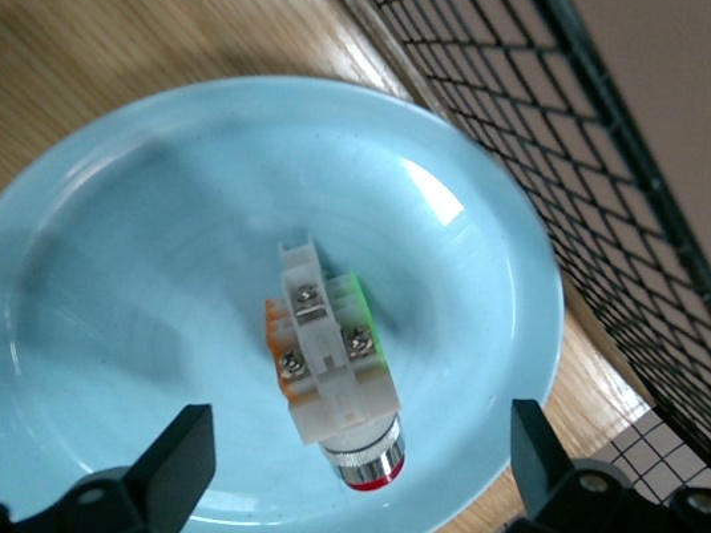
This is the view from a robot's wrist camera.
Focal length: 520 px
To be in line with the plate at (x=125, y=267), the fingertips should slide 7.1 cm left.
